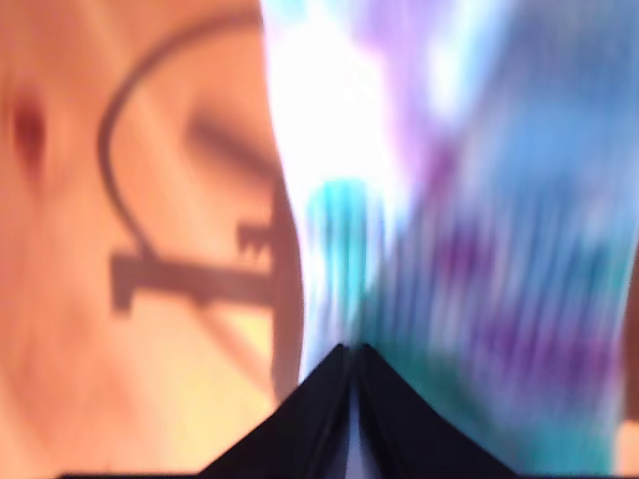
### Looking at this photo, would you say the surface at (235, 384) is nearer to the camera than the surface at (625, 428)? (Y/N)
N.

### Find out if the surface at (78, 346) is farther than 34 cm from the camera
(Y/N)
N.

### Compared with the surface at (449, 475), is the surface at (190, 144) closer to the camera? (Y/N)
N.

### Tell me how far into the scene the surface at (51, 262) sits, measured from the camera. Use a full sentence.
The distance between the camera and the surface at (51, 262) comes out to 16.5 cm.

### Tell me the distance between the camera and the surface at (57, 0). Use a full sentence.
Measured from the camera, the surface at (57, 0) is 14.9 cm away.

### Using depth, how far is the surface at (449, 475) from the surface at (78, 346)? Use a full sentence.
The segment joining the surface at (449, 475) and the surface at (78, 346) has a length of 12.7 cm.

